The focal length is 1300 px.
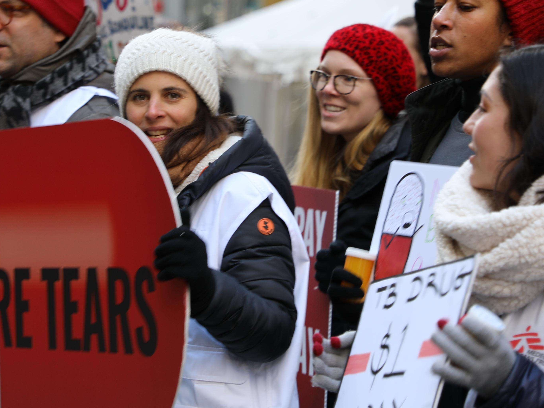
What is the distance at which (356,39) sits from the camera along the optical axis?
15.8 feet

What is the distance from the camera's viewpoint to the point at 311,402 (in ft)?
13.5

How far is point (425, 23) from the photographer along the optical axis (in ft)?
13.9

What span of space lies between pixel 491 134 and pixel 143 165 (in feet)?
2.65

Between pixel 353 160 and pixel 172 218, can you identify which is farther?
pixel 353 160

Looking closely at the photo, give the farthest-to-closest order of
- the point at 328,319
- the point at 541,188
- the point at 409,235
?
the point at 328,319 → the point at 409,235 → the point at 541,188

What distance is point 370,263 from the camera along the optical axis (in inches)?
130

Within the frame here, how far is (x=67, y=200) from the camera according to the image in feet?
10.3

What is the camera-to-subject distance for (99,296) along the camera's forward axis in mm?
3059

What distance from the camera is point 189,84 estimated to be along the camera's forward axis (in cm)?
342

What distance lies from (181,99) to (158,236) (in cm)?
61

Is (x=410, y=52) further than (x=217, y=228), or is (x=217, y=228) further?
(x=410, y=52)

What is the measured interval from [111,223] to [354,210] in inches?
43.1

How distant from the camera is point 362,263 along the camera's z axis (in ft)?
10.9

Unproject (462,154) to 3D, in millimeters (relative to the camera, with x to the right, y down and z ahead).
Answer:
(484, -127, 3298)

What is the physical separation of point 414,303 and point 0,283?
1.24m

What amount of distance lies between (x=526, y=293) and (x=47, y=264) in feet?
4.06

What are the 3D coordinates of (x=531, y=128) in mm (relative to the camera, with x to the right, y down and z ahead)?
(510, -148, 2551)

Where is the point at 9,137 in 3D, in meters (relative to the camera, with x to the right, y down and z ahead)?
(-0.67, -0.17, 3.30)

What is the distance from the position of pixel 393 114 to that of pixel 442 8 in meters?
1.55

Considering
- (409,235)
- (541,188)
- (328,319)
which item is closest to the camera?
(541,188)

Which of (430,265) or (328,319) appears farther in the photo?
(328,319)

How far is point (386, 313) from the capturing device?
264 centimetres
